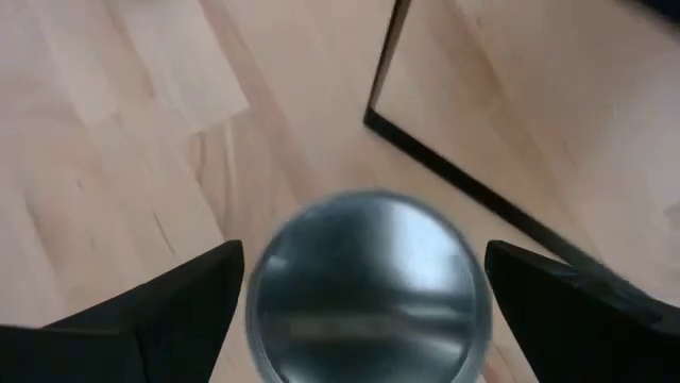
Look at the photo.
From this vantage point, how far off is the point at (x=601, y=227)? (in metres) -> Looks like 0.197 m.
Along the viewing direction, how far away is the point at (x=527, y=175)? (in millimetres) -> 200 mm.
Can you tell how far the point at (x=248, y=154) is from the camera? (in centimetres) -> I'd estimate 19.9 cm.
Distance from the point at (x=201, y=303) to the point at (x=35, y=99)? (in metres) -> I'd say 0.208 m.
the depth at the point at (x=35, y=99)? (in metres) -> The point at (x=35, y=99) sits about 0.202 m away.
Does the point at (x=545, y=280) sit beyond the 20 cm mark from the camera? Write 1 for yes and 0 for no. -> 0
